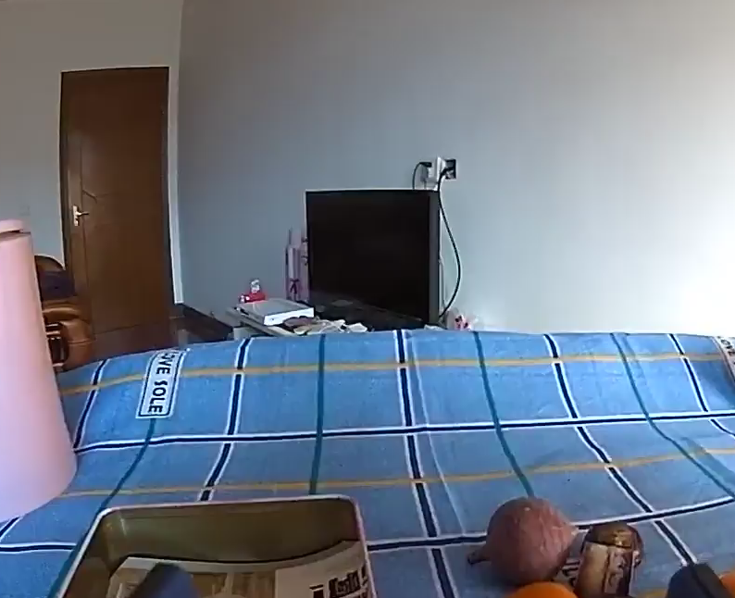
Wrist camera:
distance the point at (507, 4) and the point at (429, 129)
Answer in feet. Roughly is fine. Number only.
2
Can you measure the point at (680, 49) to the point at (177, 30) (feet)? Roughly is fine. Number only.
13
How far off is the point at (613, 284) from the point at (191, 299) (feet)? Roughly is fine. Number only.
12
How far is the point at (258, 108) from where the picture was taken (feet)? Roughly is fine. Number only.
10
Of the point at (680, 49) and the point at (429, 129), which has the smaller depth?
point at (680, 49)
Tell me how far into the scene the point at (177, 30) sits, measured from the camera. Answer in feet. Roughly is fine. Number only.
14
Between the point at (191, 299) and the point at (613, 284), what's closest to the camera?
point at (613, 284)
How far from the camera would you say the point at (507, 4) is (feet)? Roughly is fine. Number only.
5
